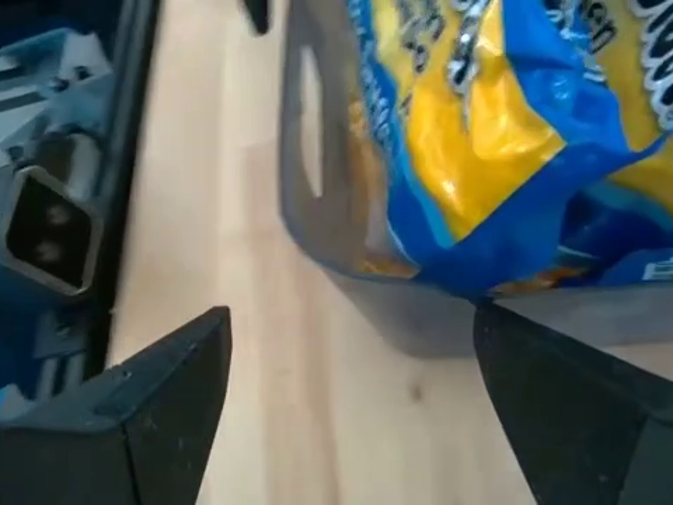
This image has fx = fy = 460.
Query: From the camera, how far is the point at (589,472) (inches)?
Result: 3.0
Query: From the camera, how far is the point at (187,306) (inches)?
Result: 7.4
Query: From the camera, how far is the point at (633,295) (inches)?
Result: 6.1
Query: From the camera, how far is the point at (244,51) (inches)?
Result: 10.2
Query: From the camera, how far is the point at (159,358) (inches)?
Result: 3.0
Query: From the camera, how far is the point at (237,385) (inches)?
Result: 6.6
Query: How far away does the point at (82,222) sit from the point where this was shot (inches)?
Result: 7.5
